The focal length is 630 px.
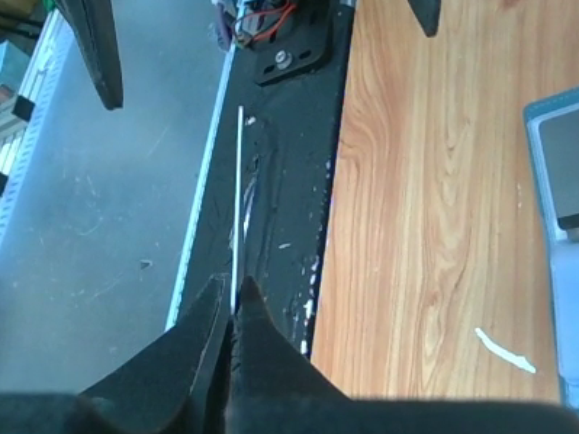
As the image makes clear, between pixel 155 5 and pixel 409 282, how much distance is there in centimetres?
49.1

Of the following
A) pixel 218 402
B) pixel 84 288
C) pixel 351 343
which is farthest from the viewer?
pixel 84 288

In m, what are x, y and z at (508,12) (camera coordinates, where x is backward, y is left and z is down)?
(-0.367, -0.127, -0.119)

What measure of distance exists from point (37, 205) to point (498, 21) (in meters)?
0.512

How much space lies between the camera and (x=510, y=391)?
0.279 m

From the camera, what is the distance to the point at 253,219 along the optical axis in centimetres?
43.3

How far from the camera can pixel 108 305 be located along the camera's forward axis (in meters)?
0.503

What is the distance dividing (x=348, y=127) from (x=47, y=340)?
0.329m

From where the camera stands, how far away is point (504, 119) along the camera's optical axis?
33.8 centimetres

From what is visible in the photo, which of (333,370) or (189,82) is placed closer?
(333,370)

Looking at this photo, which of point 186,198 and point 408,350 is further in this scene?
point 186,198

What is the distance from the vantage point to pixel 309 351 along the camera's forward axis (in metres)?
0.358

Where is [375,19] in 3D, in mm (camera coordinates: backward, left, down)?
(-440, -60, -139)

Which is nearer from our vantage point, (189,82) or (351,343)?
(351,343)

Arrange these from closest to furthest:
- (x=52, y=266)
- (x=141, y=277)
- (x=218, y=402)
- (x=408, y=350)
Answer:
(x=218, y=402)
(x=408, y=350)
(x=141, y=277)
(x=52, y=266)

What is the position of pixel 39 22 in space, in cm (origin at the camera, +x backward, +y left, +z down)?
(-338.3, 139.1, -108.2)

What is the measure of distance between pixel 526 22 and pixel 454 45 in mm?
43

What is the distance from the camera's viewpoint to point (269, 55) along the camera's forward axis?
491 mm

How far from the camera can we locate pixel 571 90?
0.977 ft

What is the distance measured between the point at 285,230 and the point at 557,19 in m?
0.200

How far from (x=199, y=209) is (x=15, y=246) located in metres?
0.298

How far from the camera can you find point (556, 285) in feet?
0.901

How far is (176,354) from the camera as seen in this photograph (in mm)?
94
